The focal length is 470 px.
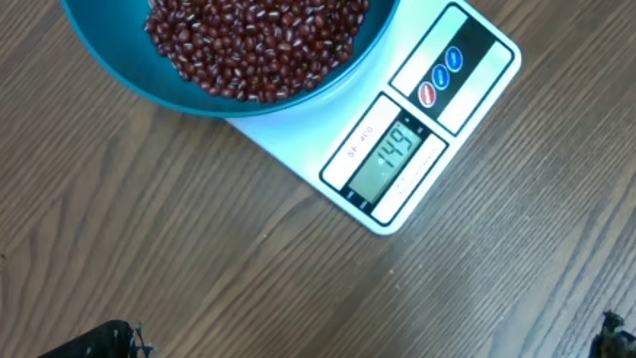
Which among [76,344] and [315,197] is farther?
[315,197]

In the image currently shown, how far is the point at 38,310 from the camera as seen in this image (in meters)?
0.335

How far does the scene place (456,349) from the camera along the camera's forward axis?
30.5 cm

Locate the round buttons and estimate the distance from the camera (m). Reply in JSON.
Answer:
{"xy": [441, 74], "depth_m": 0.295}

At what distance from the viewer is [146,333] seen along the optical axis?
0.326 meters

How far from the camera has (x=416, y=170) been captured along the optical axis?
0.297 m

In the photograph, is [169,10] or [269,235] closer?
[169,10]

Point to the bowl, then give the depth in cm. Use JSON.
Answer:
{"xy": [99, 51], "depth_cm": 23.0}

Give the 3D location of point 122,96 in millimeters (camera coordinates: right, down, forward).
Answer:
(-130, -55, 335)

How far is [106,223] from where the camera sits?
0.332m

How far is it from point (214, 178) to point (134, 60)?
95mm

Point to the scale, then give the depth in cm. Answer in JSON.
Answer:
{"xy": [478, 47], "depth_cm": 29.4}

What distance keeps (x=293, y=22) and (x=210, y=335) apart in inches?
8.14

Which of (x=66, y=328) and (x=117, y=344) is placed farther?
(x=66, y=328)

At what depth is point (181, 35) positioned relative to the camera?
0.275 metres

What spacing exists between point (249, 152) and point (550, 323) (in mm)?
232

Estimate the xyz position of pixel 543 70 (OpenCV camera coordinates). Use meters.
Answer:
(0.153, -0.074, 0.306)

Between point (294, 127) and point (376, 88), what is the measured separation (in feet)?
0.186

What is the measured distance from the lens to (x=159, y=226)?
0.328 meters

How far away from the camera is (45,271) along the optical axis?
0.335m
